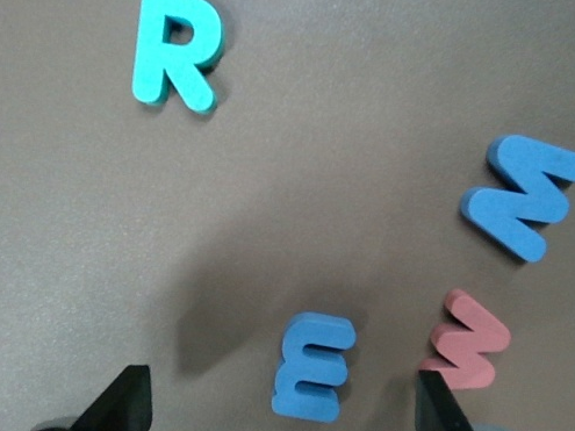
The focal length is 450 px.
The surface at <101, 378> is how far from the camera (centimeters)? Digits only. 16.3
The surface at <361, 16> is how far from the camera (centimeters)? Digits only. 14.2
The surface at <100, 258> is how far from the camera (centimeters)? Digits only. 15.7
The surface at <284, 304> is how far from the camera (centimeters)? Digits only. 15.7
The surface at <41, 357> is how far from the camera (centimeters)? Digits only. 16.3
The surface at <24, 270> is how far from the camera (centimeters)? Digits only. 15.8
